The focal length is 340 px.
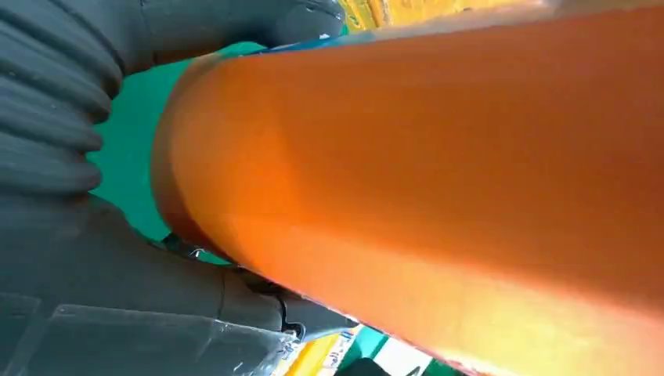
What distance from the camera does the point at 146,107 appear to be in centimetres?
22.9

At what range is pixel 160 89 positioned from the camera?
230 mm
